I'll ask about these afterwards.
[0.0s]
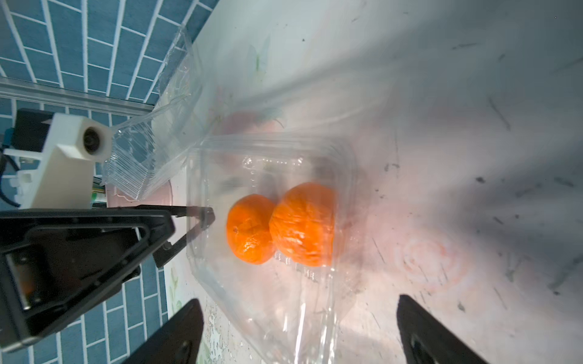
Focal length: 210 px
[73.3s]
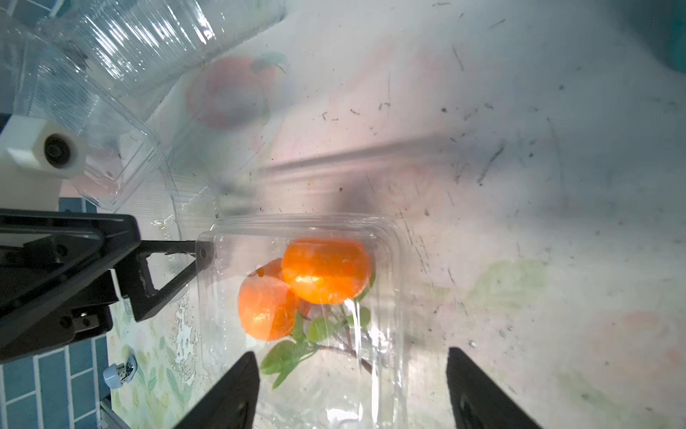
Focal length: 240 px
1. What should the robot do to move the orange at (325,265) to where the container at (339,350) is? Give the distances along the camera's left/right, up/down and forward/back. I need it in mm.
8 millimeters right; 80 millimeters down; 54 millimeters forward
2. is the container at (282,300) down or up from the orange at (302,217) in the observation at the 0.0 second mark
Down
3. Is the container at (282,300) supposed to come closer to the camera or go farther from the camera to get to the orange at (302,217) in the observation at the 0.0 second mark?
Closer
